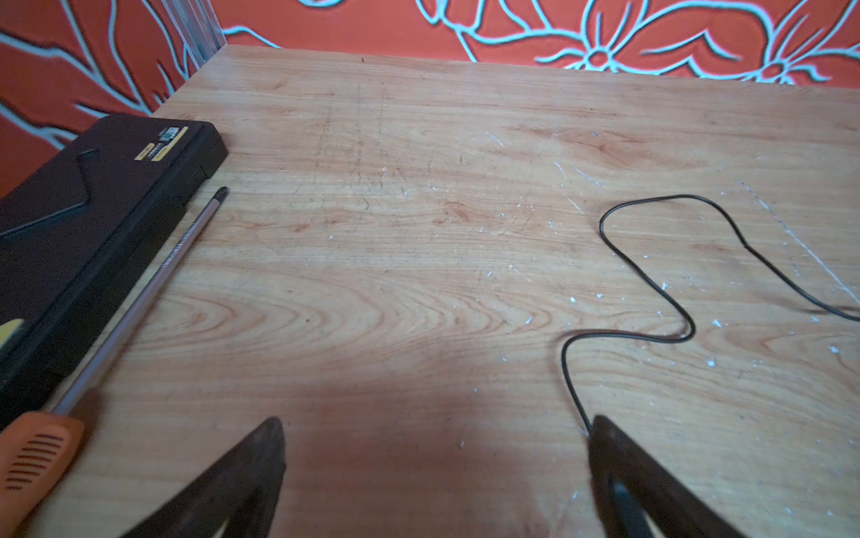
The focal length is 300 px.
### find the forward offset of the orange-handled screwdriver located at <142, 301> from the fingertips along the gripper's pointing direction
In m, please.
Estimated 0.081 m.

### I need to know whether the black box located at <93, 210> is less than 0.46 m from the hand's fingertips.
Yes

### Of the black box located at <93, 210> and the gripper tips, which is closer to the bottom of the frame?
The gripper tips are closer to the bottom edge than the black box located at <93, 210>.

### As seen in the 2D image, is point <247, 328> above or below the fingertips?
In the 2D image, point <247, 328> is above the fingertips.

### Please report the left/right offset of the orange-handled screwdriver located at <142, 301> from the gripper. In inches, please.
Around 6.6 in left.

